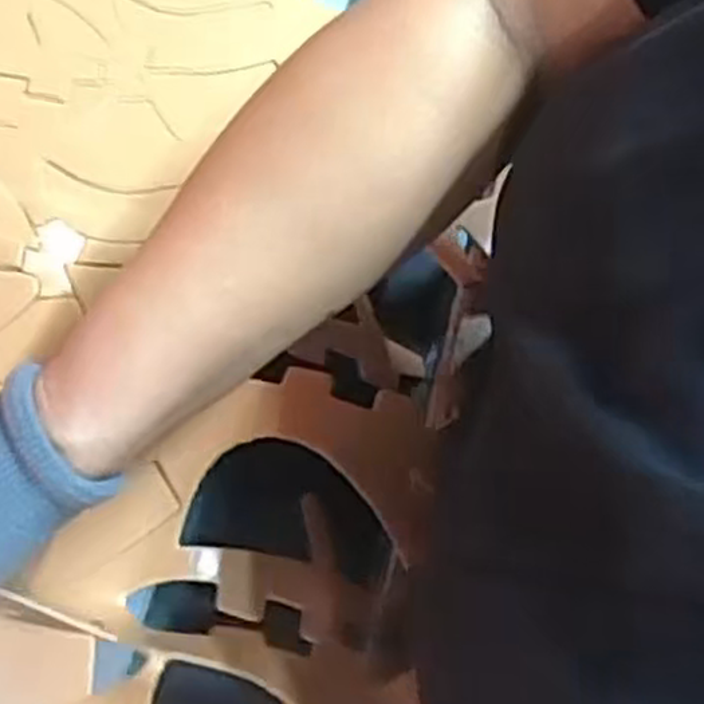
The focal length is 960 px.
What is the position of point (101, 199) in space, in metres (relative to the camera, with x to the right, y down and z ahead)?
(-0.114, -0.070, 0.425)

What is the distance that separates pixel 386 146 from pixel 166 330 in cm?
8.9

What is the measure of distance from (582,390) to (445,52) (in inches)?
4.71

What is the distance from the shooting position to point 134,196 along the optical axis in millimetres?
428

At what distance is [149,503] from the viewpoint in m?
0.382

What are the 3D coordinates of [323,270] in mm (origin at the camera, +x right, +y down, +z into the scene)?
(-9, -27, 307)

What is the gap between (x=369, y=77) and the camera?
0.963 feet

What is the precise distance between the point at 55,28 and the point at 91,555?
25.4 centimetres

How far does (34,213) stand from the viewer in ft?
1.356

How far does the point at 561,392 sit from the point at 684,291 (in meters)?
0.040

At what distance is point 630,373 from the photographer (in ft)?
0.736

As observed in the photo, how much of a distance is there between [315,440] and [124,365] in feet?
0.376

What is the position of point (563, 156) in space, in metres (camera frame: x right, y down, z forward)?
(0.059, -0.056, 0.269)

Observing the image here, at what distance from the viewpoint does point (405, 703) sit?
37.4 cm

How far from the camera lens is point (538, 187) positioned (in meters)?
0.277

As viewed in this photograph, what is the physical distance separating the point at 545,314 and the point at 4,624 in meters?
0.203

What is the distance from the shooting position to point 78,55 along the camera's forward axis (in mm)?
448

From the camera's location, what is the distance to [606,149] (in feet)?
0.829
